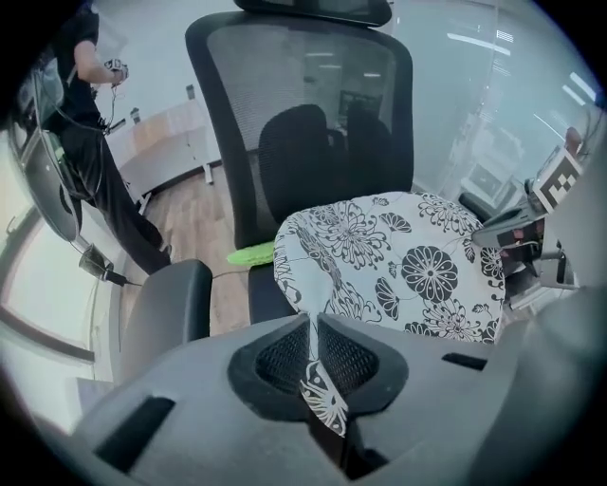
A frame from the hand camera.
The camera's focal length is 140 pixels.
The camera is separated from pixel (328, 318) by 3.8 inches.
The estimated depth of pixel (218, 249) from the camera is 33.4 inches.
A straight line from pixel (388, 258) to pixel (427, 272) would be 2.7 inches long.
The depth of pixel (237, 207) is 9.2 inches.
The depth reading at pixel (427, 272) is 7.4 inches.
